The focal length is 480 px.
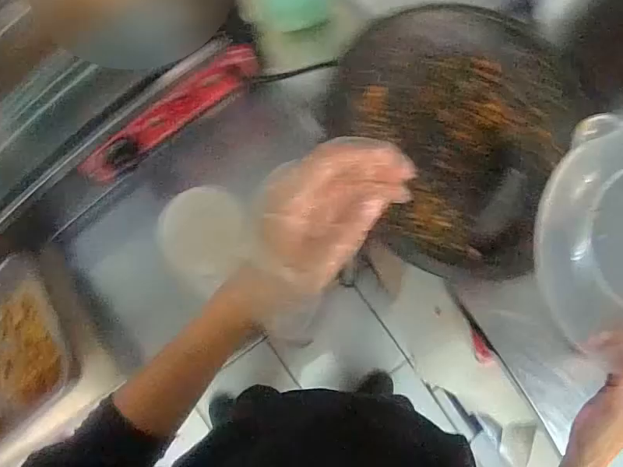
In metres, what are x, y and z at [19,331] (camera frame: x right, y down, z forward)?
(-0.388, 0.130, 0.546)

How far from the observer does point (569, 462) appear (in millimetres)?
297

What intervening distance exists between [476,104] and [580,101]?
138 millimetres

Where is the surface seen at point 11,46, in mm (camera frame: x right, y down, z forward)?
(-369, -245, 488)

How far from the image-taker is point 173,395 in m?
0.32

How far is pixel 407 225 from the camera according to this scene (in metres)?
0.51

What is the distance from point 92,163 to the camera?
0.52 metres

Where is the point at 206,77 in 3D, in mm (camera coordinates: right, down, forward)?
(-119, -182, 530)

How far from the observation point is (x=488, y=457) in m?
1.17

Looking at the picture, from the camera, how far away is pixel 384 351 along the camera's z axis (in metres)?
1.30

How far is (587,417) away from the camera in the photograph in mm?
297

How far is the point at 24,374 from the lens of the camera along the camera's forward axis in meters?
0.52

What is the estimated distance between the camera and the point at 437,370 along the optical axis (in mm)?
1232
